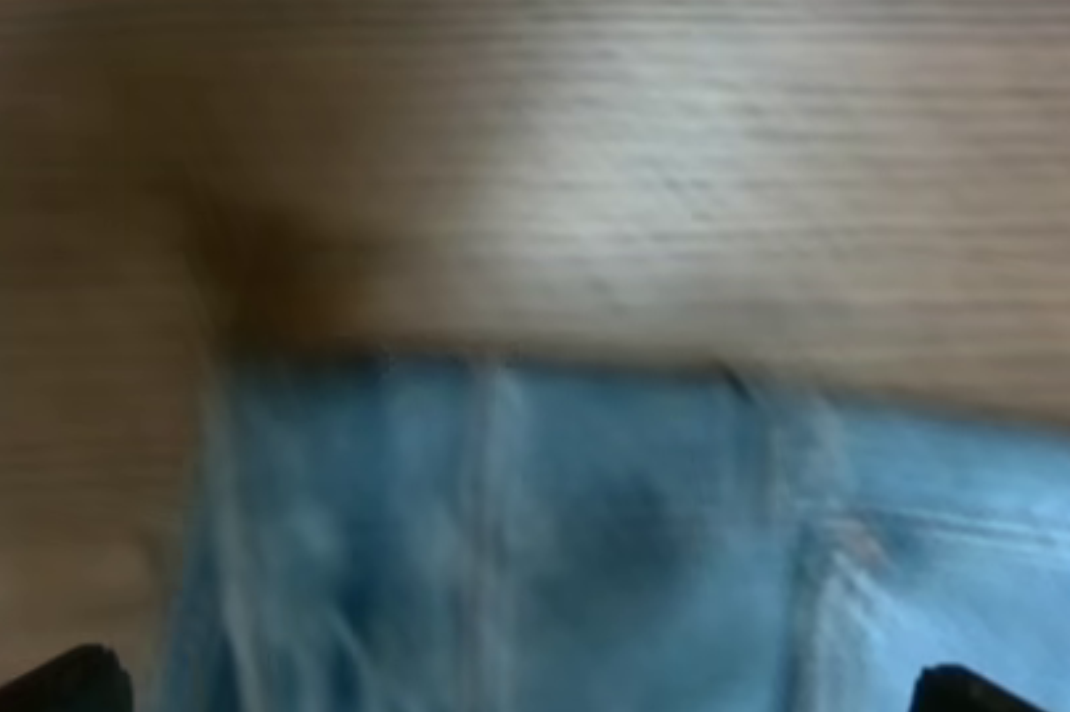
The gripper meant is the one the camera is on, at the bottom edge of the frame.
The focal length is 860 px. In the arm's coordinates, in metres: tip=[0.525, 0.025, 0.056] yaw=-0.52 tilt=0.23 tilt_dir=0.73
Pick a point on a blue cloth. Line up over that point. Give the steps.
Blue cloth: at (578, 591)
Spot straight below the gripper: (494, 497)
Offset right in the picture ≈ 0.015 m
Offset up in the picture ≈ -0.019 m
Picture right, in the arm's axes = (cos(yaw), sin(yaw)) = (cos(-0.52), sin(-0.52)) = (0.868, -0.497)
Picture up, in the arm's axes = (-sin(yaw), cos(yaw)) = (0.497, 0.868)
Move = offset right × picture right + offset up × picture up = 0.015 × (0.868, -0.497) + (-0.019) × (0.497, 0.868) = (0.004, -0.024) m
New position = tip + move = (0.525, 0.025) + (0.004, -0.024) = (0.529, 0.001) m
Distance to move = √(0.004² + (-0.024)²) = 0.024 m
Lined up already (within 0.02 m)? 0.024 ≥ 0.02, so no
